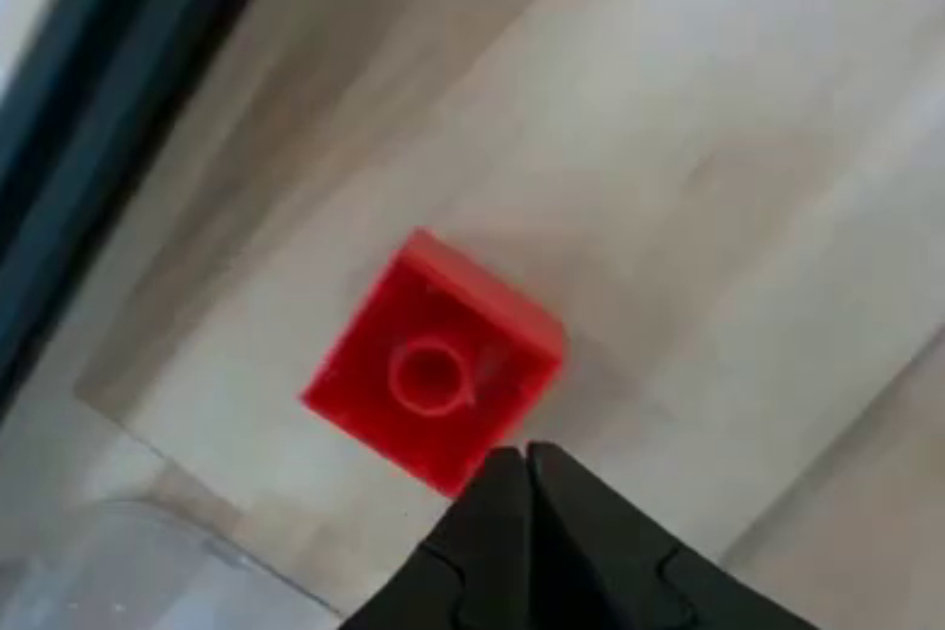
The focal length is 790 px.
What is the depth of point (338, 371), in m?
0.129
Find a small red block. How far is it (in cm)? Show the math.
Location: (437, 371)
Opposite edges: (359, 312), (518, 420)
Size in the image = sqrt((518 - 359)**2 + (420 - 312)**2) = 192 px
Actual size ~ 3.1 cm
Distance = focal length * actual size / size in the image = 790 * 3.1 / 192 = 12.8 cm
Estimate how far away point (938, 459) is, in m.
0.145
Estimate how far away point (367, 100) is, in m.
0.137
